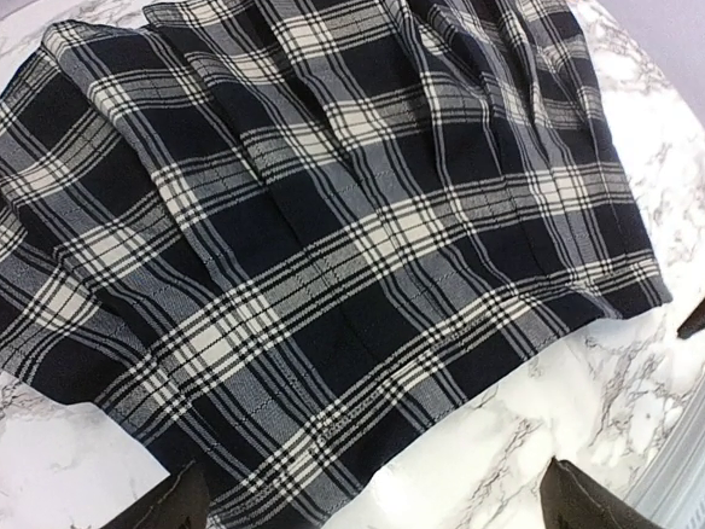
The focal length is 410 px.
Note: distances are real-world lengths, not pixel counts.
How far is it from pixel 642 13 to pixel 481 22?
429 mm

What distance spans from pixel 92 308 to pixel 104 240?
1.58 inches

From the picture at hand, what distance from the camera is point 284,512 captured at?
0.182 metres

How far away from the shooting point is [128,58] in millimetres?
229

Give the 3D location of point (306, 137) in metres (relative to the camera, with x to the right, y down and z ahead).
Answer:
(-0.032, -0.086, 0.264)

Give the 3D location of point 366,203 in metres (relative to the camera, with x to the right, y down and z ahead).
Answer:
(0.009, -0.039, 0.258)

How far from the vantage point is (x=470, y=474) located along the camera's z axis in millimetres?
227

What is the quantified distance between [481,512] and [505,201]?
219 mm

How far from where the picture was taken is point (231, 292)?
217 millimetres

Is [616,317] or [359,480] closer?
[359,480]

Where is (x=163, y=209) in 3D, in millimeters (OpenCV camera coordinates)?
(-111, -33, 222)

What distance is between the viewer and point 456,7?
1.037 ft

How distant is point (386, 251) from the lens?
0.824ft

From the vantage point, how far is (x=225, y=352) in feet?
0.679

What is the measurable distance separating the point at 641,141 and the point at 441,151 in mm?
301

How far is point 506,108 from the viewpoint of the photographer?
0.968ft

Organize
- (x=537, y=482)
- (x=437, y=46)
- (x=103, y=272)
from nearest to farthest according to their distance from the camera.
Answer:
(x=103, y=272) < (x=537, y=482) < (x=437, y=46)

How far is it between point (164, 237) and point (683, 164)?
1.871ft

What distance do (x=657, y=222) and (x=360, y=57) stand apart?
33.4 centimetres

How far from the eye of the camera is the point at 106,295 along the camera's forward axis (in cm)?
19.8

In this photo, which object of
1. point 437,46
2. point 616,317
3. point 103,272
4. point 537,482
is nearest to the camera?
point 103,272

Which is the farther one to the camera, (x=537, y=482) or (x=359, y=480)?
(x=537, y=482)

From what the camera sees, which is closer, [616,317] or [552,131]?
[616,317]
